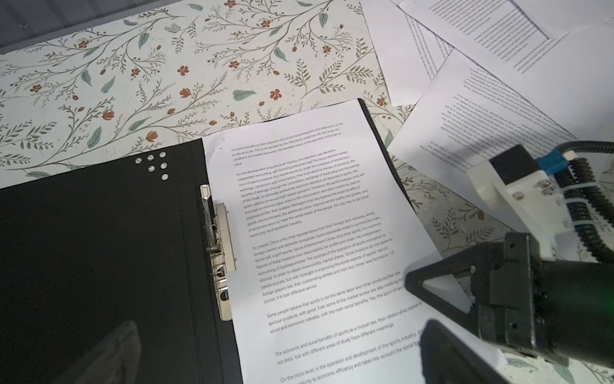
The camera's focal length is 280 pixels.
> What is the depth value of the folder located at [82, 272] (mm)?
285 millimetres
> The metal clip located at [219, 245] or the point at [306, 97], farther from camera?
the point at [306, 97]
> How far from the camera would you say the point at [126, 378] is (mm)?
85 millimetres
> Quick one: depth of the point at [384, 126] (mm)?
374 millimetres
> Give an estimate of the distance between the metal clip located at [219, 245] and the folder located at [82, 272]. In mm, please.
148 millimetres
